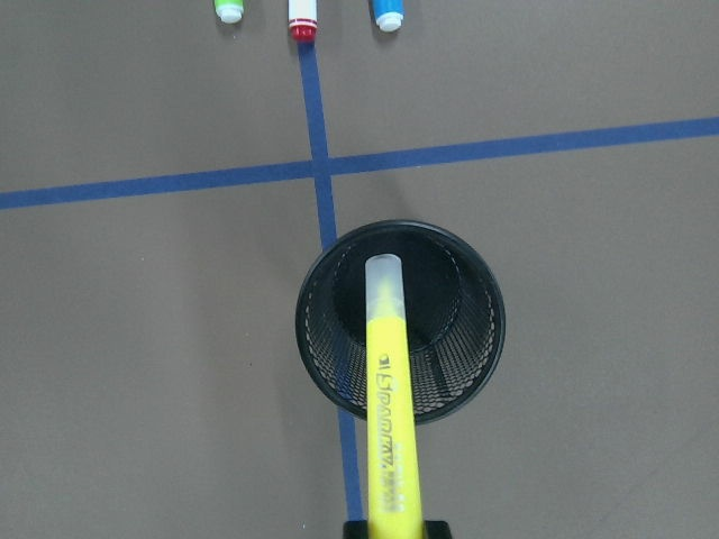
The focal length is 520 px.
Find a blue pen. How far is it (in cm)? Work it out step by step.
Pixel: (388, 19)
Edge pixels: (374, 16), (402, 16)
Size in the image = 402 - 374 = 28 px
Physical size: about 1.5 cm
Distance = focal length * physical size / size in the image = 520 * 1.5 / 28 = 27.9 cm
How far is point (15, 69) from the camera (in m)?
0.314
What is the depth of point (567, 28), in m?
0.293
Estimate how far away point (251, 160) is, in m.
0.313
